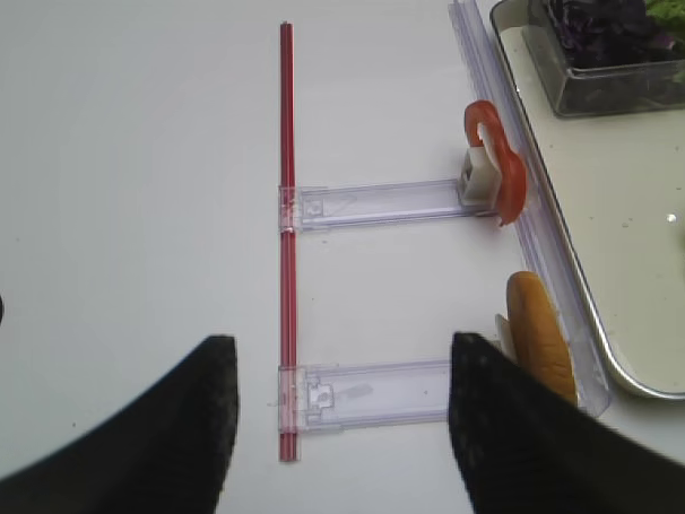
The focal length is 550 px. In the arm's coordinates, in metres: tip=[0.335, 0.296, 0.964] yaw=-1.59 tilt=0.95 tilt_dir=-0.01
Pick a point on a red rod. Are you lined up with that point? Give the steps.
Red rod: pixel (287, 440)
Spot straight below the gripper: (347, 512)
Error right in the image: about -0.034 m
Error up in the image: about 0.038 m
Image right, in the arm's axes = (cos(yaw), sin(yaw)) = (cos(-1.59), sin(-1.59)) = (-0.019, -1.000)
Image up, in the arm's axes = (-sin(yaw), cos(yaw)) = (1.000, -0.019)
Move = error right * image right + error up * image up = -0.034 * (-0.019, -1.000) + 0.038 * (1.000, -0.019) = (0.039, 0.033) m
Goal = tip + move = (0.335, 0.296) + (0.039, 0.033) = (0.374, 0.329) m
Length of the move = sqrt(0.039^2 + 0.033^2) = 0.051 m
Lined up (within 0.02 m)? 0.051 >= 0.02, so no
